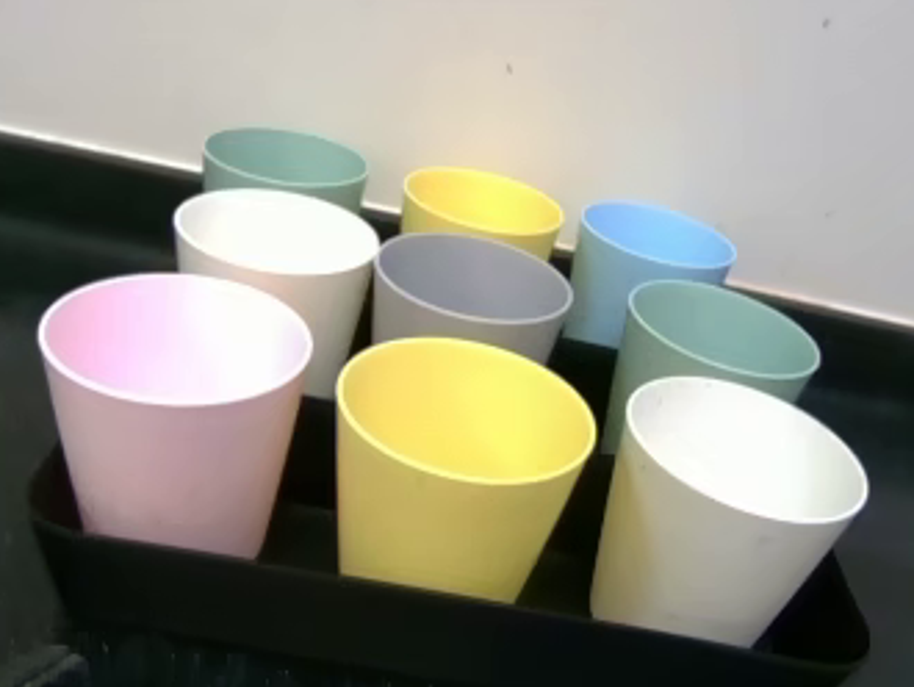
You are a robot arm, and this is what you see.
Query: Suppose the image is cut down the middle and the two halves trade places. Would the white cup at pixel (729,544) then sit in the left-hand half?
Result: yes
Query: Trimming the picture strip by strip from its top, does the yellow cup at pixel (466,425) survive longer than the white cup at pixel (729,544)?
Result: no
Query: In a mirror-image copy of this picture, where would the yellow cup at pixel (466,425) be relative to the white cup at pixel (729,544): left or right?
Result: right
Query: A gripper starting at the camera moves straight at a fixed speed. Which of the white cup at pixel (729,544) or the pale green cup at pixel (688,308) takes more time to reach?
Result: the pale green cup
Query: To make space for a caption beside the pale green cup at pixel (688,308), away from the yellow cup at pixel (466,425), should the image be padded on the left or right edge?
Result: right
